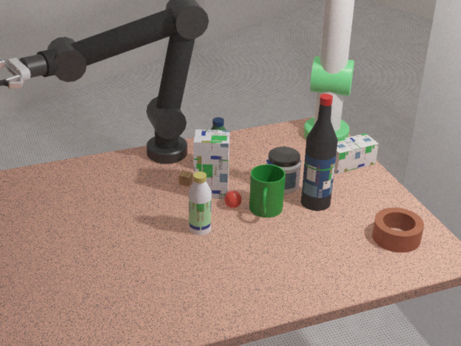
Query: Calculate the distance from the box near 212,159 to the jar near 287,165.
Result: 0.2 m.
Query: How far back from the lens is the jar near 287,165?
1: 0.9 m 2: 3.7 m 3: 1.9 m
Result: 3
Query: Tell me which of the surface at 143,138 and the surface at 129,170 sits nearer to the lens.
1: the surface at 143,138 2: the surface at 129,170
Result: 2
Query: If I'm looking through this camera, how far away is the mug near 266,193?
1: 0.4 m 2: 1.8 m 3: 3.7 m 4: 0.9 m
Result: 2
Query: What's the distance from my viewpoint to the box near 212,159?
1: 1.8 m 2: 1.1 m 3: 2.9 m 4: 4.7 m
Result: 1
